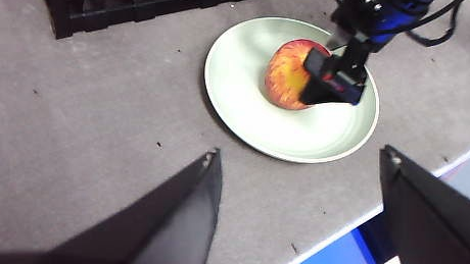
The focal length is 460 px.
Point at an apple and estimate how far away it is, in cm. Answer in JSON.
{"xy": [286, 75], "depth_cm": 47.0}
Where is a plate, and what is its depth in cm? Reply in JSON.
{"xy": [320, 134], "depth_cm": 50.1}
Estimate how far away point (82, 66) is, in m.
0.471
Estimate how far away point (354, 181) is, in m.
0.484
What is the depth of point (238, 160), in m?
0.458
